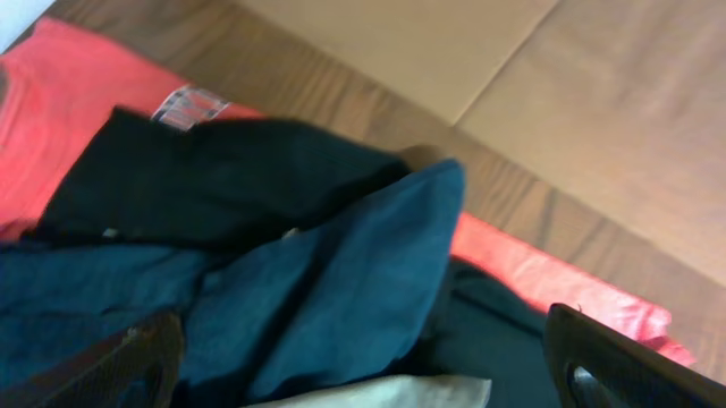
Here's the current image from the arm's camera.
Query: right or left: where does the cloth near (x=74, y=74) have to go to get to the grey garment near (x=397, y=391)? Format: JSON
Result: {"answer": "right"}
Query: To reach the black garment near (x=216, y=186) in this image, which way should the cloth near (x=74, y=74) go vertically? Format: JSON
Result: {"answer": "down"}
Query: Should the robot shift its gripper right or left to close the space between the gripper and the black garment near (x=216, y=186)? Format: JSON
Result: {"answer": "left"}
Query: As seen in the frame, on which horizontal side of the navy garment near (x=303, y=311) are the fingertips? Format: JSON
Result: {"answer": "right"}
